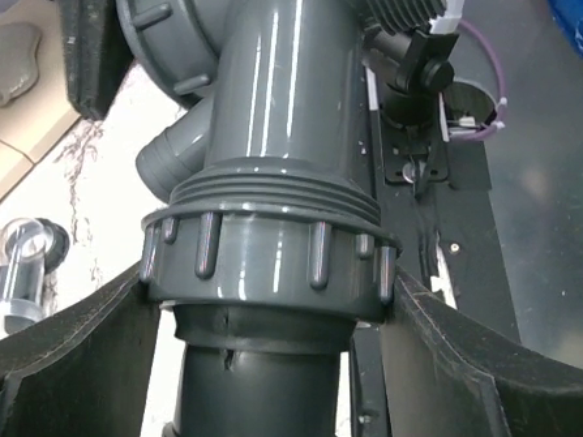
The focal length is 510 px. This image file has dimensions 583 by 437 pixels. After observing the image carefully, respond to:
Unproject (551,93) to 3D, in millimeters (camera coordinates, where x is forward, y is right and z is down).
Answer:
(613, 315, -152)

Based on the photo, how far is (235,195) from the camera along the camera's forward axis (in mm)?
116

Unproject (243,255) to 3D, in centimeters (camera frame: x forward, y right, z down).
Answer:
(11.2, -1.1, 0.8)

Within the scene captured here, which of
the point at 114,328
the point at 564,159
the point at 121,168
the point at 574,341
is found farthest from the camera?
the point at 121,168

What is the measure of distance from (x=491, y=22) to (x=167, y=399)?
616mm

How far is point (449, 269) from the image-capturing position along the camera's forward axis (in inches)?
20.32

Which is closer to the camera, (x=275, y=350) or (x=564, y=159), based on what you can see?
(x=275, y=350)

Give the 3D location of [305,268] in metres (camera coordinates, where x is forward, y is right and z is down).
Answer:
(0.112, 0.003, 0.011)

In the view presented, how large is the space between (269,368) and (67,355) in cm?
4.6

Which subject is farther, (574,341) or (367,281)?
(574,341)

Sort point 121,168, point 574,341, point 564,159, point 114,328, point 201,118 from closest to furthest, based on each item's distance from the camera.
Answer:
point 114,328, point 201,118, point 574,341, point 564,159, point 121,168

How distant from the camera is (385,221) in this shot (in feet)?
1.812

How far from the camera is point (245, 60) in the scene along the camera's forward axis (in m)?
0.132

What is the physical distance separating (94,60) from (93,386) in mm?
124

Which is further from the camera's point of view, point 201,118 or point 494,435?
point 201,118

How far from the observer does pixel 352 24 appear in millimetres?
141

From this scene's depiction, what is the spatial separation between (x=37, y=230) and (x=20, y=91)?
0.220 m

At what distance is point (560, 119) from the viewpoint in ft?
1.942

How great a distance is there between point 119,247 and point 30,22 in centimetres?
41.0

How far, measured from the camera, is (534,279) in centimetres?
50.1

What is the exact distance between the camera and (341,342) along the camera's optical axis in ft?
0.407

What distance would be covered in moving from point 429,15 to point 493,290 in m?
0.411

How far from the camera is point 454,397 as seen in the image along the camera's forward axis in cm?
7.9
